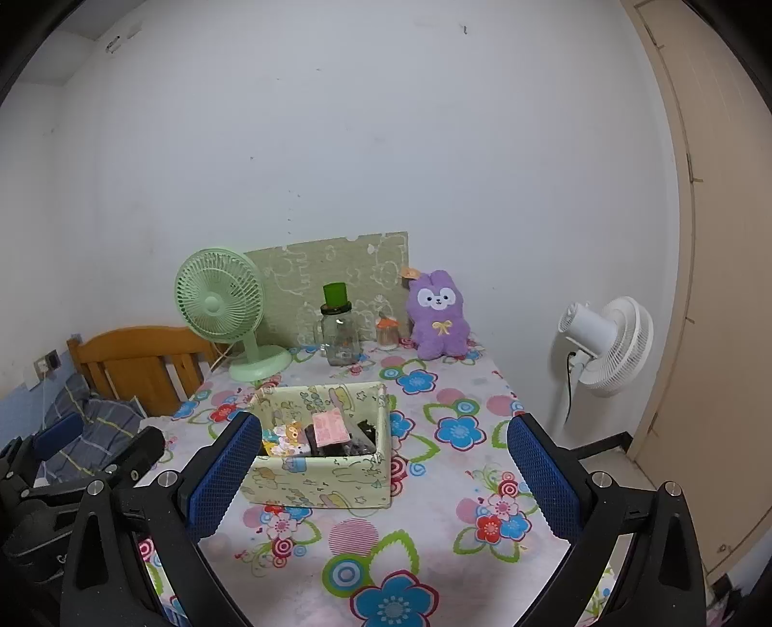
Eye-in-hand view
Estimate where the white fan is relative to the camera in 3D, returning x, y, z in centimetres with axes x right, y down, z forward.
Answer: 60.8, 2.0, 60.7
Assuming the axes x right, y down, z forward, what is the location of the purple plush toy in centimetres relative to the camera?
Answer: 12.0, -6.3, 68.5
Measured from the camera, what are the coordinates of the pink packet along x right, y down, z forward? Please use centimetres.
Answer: -6.4, 12.0, 34.2
